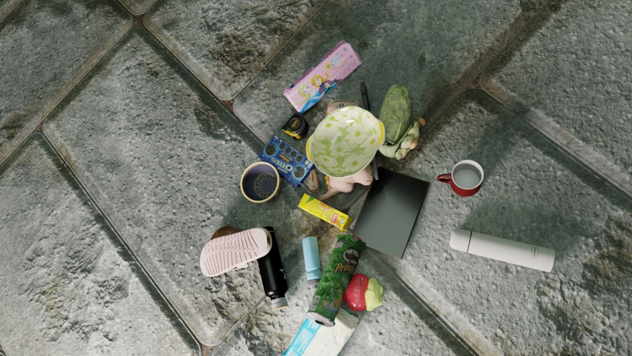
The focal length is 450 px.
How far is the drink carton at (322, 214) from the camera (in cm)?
118.2
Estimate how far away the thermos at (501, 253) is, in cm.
105.4
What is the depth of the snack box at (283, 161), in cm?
126.4
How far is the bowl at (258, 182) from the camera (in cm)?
124.6
